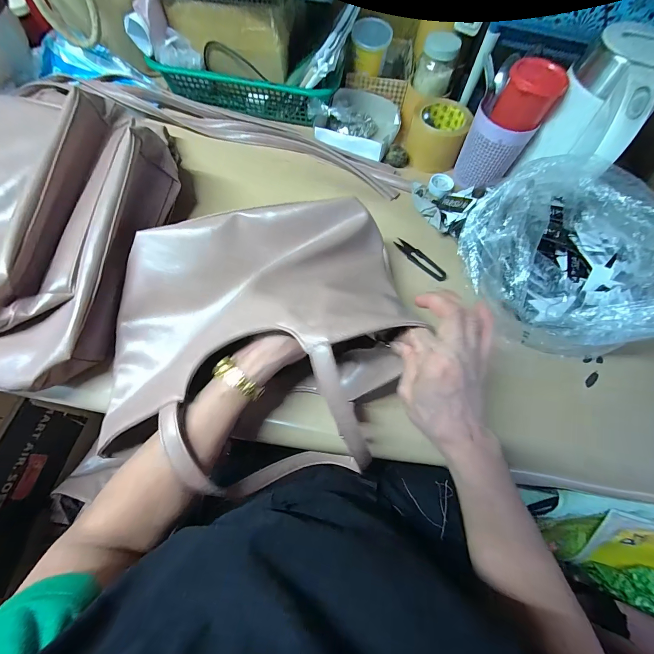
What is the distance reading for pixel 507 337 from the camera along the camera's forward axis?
0.461m

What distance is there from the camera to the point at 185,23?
0.551m

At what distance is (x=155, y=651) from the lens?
0.547 feet

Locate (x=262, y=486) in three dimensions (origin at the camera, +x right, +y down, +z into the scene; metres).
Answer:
(-0.078, 0.192, 0.382)

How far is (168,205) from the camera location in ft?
1.564

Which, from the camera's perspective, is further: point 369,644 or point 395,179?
point 395,179

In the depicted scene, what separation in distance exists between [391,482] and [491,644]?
253mm

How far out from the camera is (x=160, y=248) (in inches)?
15.76

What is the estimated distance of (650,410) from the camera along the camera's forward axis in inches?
18.97

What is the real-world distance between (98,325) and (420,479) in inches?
18.73

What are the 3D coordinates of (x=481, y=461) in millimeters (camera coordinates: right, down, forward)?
(132, 115, 272)

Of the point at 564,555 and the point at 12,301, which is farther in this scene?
the point at 564,555

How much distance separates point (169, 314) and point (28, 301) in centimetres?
14.8

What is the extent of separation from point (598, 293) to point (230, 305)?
48.1 cm

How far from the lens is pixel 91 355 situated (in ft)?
1.301

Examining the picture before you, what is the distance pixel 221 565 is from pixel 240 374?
15.5 centimetres

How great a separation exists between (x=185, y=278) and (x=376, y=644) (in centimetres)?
39.1

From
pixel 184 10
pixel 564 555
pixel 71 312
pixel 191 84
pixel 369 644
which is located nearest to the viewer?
pixel 369 644

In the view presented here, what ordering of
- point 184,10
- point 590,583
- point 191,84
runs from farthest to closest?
point 191,84 > point 184,10 > point 590,583

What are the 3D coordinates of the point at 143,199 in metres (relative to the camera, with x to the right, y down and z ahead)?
(-0.257, -0.179, 0.444)

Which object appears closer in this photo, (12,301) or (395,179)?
(12,301)

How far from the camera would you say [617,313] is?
15.87 inches

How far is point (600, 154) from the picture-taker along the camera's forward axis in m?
0.405
